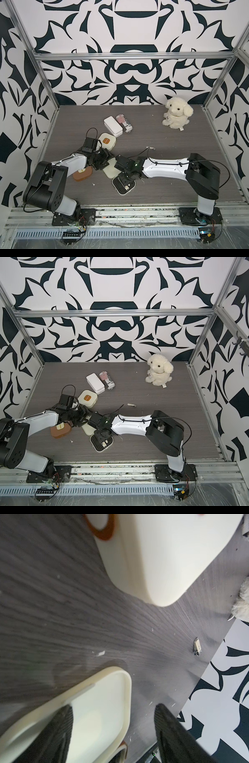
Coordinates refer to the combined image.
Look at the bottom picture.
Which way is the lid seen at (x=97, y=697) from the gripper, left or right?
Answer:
Left
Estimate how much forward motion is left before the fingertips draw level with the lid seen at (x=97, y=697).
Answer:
Approx. 1.4 cm
